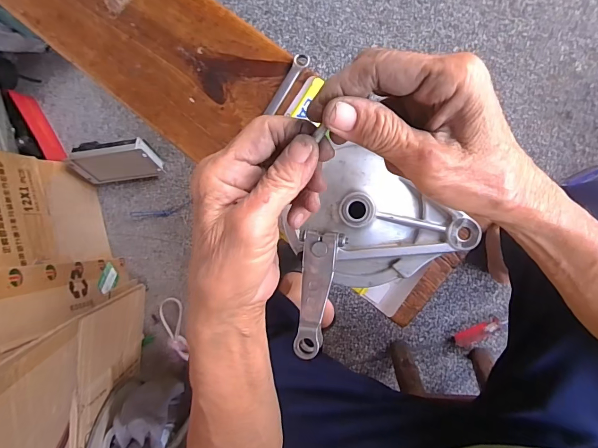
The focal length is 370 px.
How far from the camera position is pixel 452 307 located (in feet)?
2.415

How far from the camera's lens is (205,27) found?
0.403m

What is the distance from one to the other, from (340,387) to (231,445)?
14.2 centimetres

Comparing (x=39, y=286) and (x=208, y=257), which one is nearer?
(x=208, y=257)

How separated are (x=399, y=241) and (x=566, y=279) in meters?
0.125

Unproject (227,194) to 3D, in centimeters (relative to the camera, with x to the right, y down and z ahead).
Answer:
(-3.8, -1.6, 20.9)

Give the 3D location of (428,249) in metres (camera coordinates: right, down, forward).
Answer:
(0.110, 0.021, 0.304)

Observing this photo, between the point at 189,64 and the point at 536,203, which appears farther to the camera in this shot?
the point at 189,64

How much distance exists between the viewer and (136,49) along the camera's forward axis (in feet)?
1.394

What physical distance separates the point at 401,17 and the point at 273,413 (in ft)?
2.458

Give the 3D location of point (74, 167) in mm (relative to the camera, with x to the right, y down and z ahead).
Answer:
(-472, -120, 848)

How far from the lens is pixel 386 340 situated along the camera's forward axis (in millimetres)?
771

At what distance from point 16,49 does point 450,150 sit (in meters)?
1.021

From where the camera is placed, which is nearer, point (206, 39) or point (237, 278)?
point (237, 278)

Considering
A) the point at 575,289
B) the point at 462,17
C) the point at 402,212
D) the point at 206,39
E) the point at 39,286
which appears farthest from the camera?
the point at 462,17

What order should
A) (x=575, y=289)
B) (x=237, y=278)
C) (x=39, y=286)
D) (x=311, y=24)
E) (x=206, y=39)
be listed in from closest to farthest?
(x=237, y=278)
(x=575, y=289)
(x=206, y=39)
(x=39, y=286)
(x=311, y=24)

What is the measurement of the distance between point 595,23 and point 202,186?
83.9 cm

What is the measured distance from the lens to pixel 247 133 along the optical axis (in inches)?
8.34

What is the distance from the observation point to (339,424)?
389 mm

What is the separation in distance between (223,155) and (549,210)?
7.05 inches

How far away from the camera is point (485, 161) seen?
0.570ft

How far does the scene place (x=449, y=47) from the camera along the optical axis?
717 mm

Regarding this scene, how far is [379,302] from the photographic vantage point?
0.363 m
